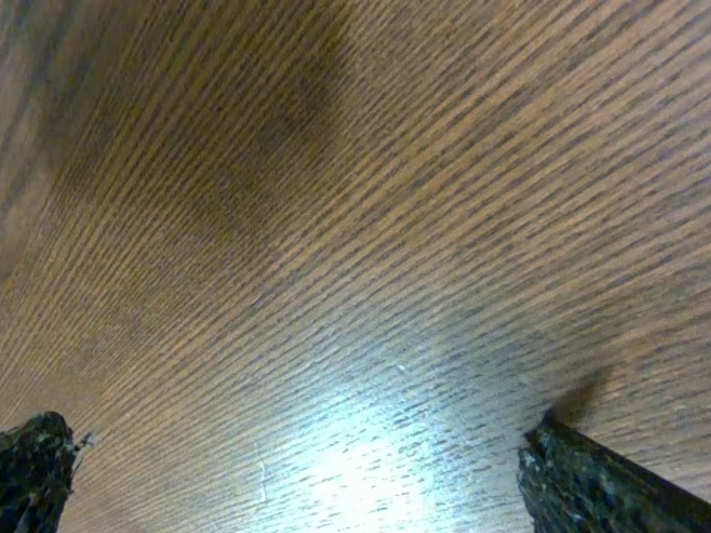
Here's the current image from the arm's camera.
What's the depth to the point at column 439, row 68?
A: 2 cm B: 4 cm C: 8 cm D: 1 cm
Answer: C: 8 cm
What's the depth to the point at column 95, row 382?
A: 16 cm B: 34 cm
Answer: A: 16 cm
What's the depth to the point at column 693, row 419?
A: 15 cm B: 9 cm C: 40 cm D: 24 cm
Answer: B: 9 cm
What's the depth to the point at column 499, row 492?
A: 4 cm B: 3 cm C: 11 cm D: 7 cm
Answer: C: 11 cm
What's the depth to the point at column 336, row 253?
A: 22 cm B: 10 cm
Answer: B: 10 cm
